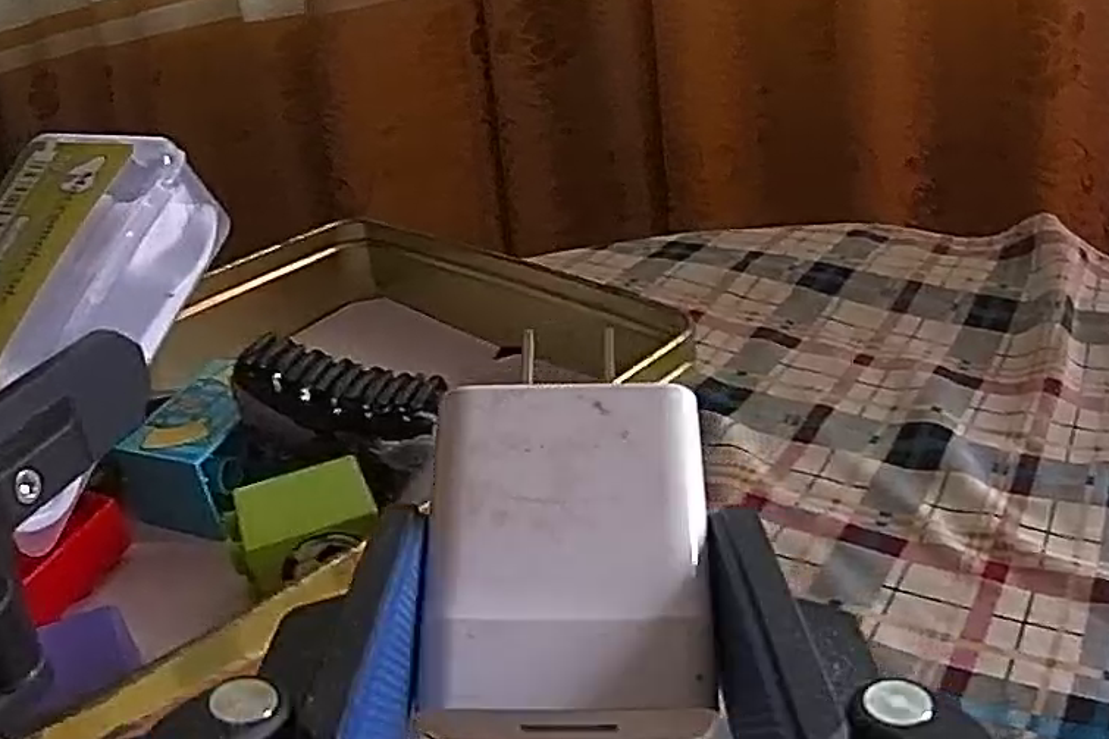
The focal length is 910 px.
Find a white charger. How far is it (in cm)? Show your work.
Position in the image: (563, 601)
Edges: (428, 562), (699, 562)
Size in pixels = 699 - 428 = 271 px
Real size ≈ 3.4 cm
Distance = focal length * real size / size in pixels = 910 * 3.4 / 271 = 11.4 cm
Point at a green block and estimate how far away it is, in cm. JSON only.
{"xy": [318, 501], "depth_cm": 23.9}
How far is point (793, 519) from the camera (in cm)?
27.4
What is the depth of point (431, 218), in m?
0.850
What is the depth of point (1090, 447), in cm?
28.0
